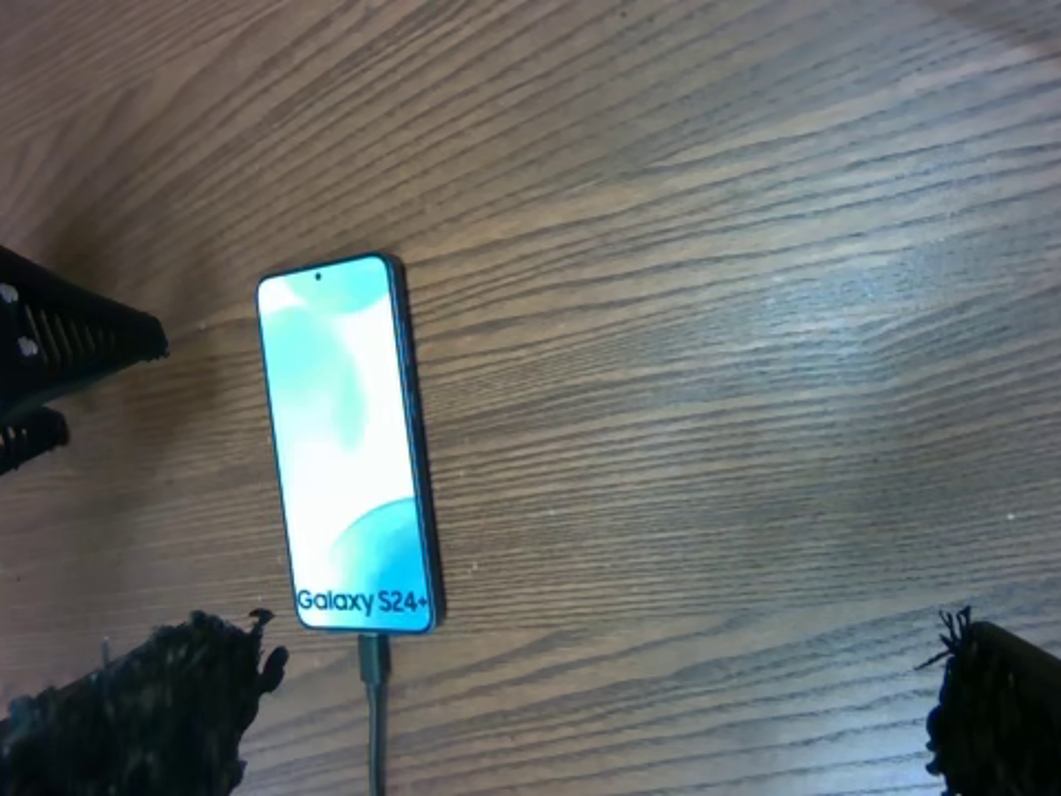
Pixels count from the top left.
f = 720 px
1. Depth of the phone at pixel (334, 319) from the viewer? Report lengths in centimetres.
Roughly 29.8 cm
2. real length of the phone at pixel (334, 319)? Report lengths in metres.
Roughly 0.155 m
